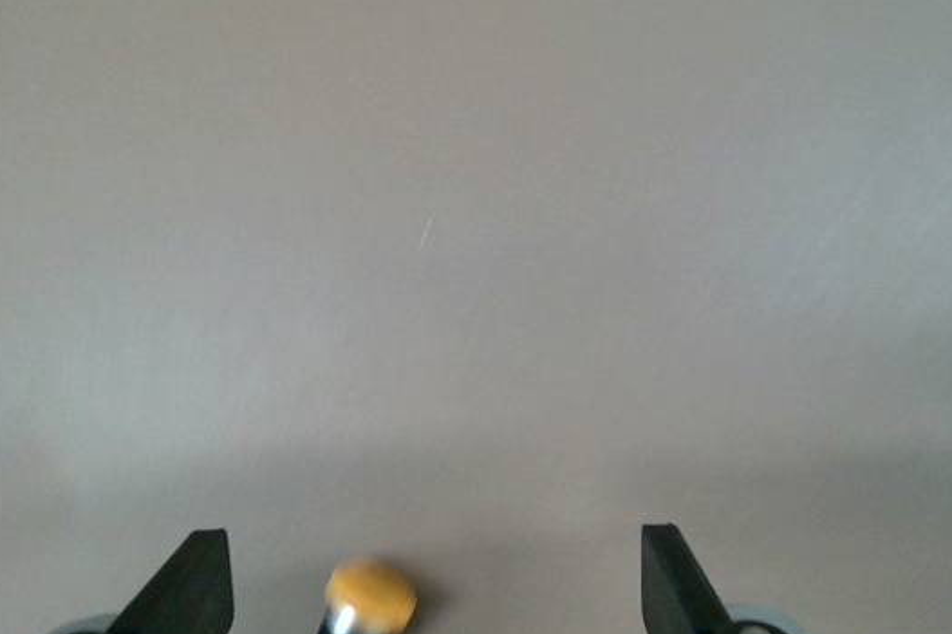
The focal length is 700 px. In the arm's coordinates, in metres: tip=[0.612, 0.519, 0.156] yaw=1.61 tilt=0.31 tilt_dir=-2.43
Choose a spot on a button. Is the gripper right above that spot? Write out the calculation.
Button: at (360, 615)
Spot straight below the gripper: (523, 456)
Gap right in the image ~ -0.066 m
Gap up in the image ~ -0.061 m
Image right, in the arm's axes = (cos(yaw), sin(yaw)) = (cos(1.61), sin(1.61)) = (-0.039, 0.999)
Image up, in the arm's axes = (-sin(yaw), cos(yaw)) = (-0.999, -0.039)
Move = gap right * image right + gap up * image up = -0.066 * (-0.039, 0.999) + (-0.061) * (-0.999, -0.039) = (0.064, -0.064) m
Goal = tip + move = (0.612, 0.519) + (0.064, -0.064) = (0.676, 0.455) m
Distance to move = sqrt(0.064**2 + (-0.064)**2) = 0.091 m
Lined up (within 0.02 m)? 0.091 >= 0.02, so no
